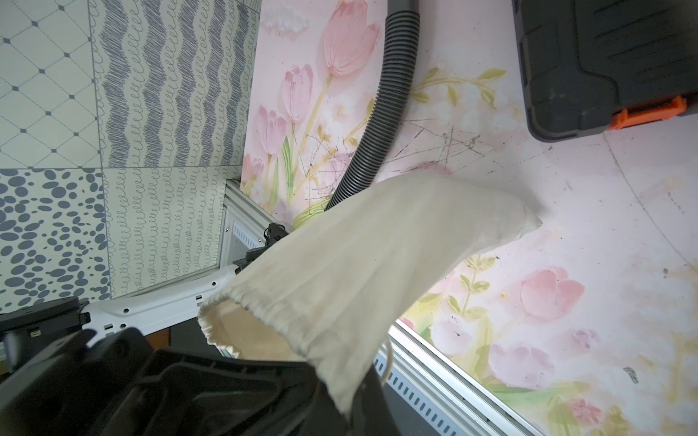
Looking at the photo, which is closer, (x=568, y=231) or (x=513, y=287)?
(x=568, y=231)

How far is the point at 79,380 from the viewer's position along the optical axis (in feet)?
0.310

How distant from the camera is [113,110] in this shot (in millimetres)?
451

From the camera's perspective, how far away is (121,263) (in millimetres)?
578

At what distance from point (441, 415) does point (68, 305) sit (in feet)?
1.860

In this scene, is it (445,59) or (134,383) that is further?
(445,59)

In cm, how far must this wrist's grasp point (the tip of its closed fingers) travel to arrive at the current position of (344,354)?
2.0

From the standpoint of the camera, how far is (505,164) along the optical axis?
1.004ft

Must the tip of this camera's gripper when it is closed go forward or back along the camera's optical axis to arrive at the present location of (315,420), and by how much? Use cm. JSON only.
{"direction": "back", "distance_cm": 3.6}

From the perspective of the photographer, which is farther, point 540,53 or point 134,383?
point 540,53

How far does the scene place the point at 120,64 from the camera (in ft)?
1.418

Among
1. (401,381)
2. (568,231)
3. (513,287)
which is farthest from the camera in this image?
(401,381)

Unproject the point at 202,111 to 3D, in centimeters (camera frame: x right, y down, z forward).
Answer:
(-33.5, -22.0, 57.0)

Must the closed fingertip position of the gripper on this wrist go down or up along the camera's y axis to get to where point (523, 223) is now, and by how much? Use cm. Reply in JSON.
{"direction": "up", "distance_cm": 3.9}

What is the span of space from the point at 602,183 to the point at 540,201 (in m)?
0.055

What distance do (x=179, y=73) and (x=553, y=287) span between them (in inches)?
28.53

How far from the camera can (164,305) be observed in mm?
367

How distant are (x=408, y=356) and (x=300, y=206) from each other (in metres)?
0.344

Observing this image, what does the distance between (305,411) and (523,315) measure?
345 mm

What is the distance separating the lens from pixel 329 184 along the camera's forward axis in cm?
47.9

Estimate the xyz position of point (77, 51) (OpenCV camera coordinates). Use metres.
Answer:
(-0.428, -0.240, 0.389)

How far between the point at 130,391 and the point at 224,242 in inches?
28.13

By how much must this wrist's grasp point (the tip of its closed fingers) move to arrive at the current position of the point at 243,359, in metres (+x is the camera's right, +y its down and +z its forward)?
(-0.049, 0.014, 0.019)

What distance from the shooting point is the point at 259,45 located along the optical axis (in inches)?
21.16

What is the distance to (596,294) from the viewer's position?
27.6 centimetres

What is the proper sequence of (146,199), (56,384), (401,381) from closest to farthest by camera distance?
(56,384) < (401,381) < (146,199)

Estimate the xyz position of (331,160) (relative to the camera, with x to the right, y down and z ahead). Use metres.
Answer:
(-0.028, -0.093, 0.467)
